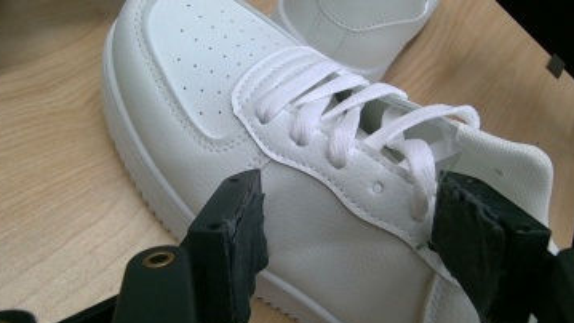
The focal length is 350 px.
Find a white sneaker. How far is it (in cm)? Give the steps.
Location: (221, 107)
Edges: (277, 305), (379, 83)
Size in the image = √((379 - 277)² + (305 - 83)²) = 244 px
Actual size ≈ 10.1 cm
Depth = focal length · actual size / size in the image = 350 · 10.1 / 244 = 14.5 cm
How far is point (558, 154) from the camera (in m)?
0.35
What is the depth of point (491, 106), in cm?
33.0
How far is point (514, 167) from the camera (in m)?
0.09
